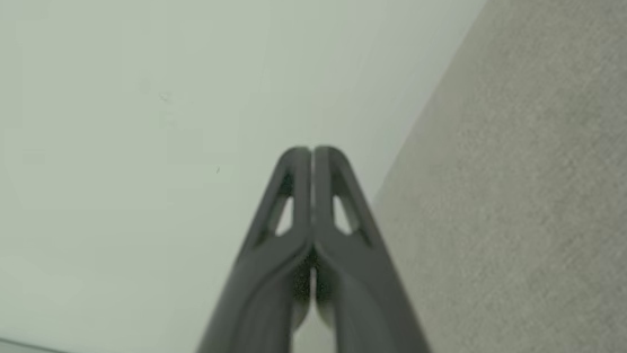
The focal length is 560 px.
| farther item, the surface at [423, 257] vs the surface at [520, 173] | the surface at [423, 257] |
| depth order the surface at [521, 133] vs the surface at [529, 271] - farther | the surface at [521, 133] |
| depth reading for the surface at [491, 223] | 308 mm |
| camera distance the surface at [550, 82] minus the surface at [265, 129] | -443 mm |
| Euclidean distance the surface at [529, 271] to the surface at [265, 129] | 504 mm |
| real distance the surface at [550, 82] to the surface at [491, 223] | 82 mm |
